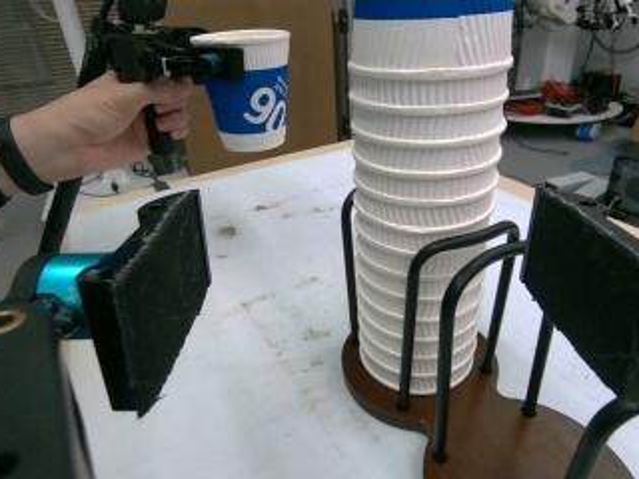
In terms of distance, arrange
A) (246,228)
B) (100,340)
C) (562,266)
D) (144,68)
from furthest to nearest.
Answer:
(246,228), (144,68), (562,266), (100,340)

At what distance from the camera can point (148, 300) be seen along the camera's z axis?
0.079 meters

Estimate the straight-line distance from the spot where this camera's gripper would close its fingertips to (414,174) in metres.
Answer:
0.102

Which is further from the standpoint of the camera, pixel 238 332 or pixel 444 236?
pixel 238 332

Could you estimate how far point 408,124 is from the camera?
0.636 feet

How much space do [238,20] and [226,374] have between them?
1.759m

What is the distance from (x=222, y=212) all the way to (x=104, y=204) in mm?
180

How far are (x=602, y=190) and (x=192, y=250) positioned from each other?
1905mm

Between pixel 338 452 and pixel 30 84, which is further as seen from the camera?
pixel 30 84

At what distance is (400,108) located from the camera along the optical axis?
7.48 inches

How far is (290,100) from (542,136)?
1635mm

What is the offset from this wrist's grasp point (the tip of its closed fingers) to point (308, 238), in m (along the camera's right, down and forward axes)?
(-0.024, -0.008, 0.369)

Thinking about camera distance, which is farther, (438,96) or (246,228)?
(246,228)

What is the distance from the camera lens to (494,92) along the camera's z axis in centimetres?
19.2

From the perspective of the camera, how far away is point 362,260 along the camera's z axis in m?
0.257

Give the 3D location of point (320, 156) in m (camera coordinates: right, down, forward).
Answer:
(0.002, -0.137, 0.719)

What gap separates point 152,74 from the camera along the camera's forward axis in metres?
0.323

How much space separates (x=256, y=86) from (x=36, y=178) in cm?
20.1

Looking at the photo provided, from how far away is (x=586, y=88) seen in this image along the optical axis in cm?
268.4

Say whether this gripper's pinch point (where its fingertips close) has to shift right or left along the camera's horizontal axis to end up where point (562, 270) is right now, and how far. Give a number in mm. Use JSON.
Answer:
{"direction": "right", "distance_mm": 41}

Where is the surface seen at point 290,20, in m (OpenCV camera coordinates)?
(-0.120, -0.917, 1.816)

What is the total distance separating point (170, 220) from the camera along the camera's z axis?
0.293 feet

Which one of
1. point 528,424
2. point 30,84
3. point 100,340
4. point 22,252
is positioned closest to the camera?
point 100,340

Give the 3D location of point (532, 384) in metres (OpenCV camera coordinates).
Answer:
(0.120, 0.082, 0.241)

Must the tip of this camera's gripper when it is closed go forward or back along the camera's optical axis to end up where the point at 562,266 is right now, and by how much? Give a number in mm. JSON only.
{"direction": "back", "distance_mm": 19}

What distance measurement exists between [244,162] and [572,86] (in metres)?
2.098

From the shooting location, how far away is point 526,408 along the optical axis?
0.251 m
